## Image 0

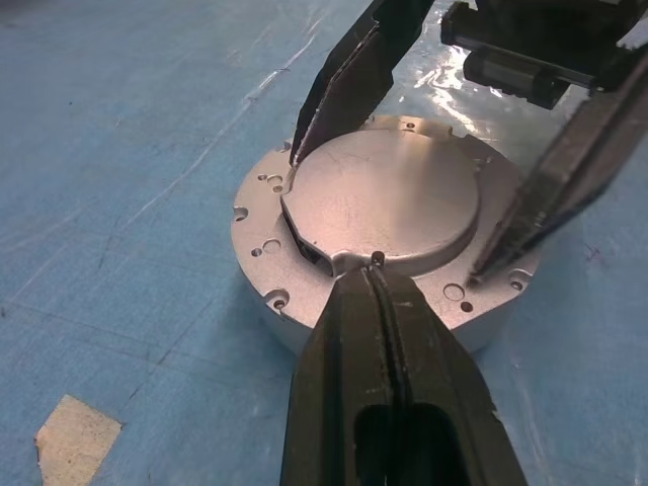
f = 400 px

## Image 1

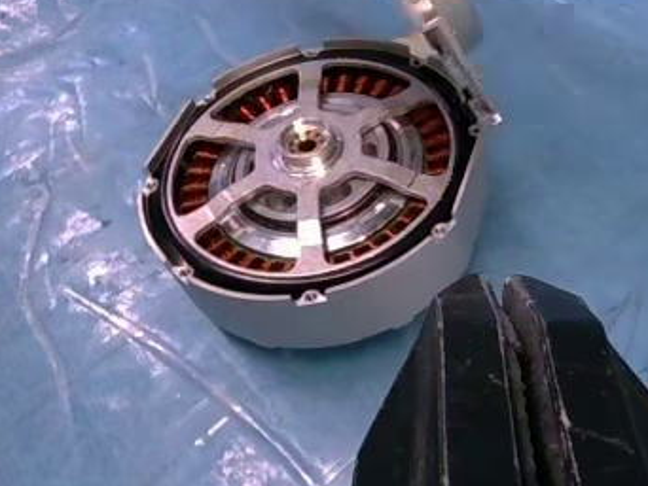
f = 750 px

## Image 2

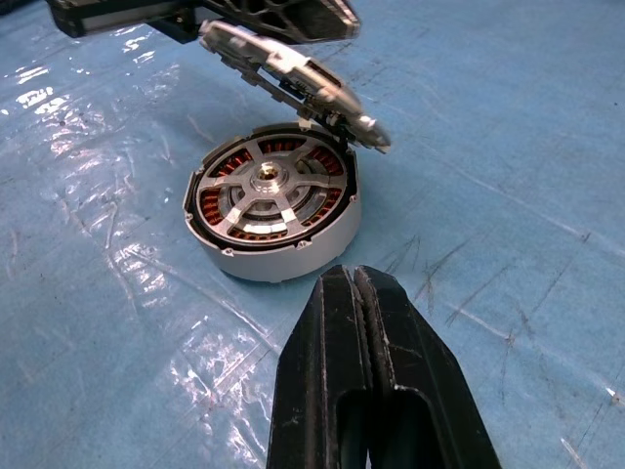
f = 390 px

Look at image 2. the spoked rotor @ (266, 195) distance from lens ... 19.2 cm
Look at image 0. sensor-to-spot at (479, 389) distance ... 6.2 cm
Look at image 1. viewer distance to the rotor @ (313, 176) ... 19.6 cm
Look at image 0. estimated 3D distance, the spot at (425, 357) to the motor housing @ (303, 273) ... 5.1 cm
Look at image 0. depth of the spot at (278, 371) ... 13.0 cm
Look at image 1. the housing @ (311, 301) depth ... 17.6 cm
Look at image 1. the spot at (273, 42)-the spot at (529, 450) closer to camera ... the spot at (529, 450)
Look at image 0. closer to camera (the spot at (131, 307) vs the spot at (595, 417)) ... the spot at (595, 417)
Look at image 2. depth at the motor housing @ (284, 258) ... 17.6 cm
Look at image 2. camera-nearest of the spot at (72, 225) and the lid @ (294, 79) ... the lid @ (294, 79)
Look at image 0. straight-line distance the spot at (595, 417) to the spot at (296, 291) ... 9.2 cm
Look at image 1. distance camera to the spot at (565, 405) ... 6.8 cm
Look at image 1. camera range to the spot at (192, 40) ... 30.5 cm
